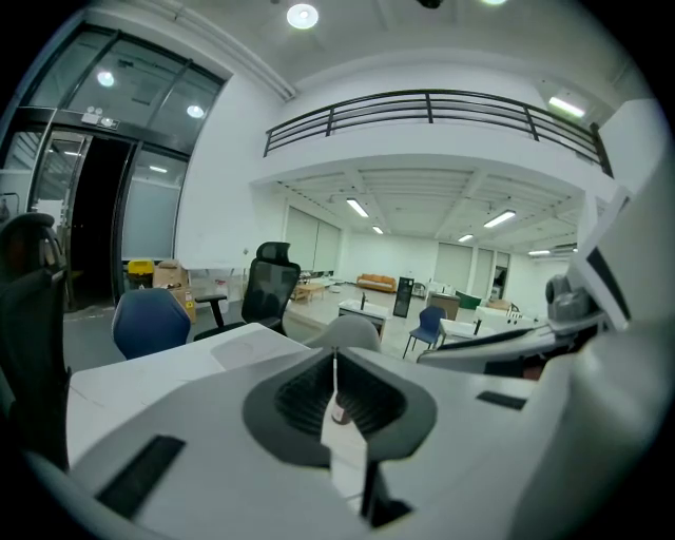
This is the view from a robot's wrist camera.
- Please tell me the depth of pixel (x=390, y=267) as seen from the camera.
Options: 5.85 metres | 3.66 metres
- 5.85 metres
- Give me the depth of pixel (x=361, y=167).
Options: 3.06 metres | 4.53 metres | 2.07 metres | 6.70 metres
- 2.07 metres
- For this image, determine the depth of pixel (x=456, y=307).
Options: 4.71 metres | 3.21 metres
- 3.21 metres
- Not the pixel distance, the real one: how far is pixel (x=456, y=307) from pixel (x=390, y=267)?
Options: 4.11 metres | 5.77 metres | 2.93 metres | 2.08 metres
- 2.93 metres
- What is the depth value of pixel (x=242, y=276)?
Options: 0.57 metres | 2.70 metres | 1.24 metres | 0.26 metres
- 2.70 metres
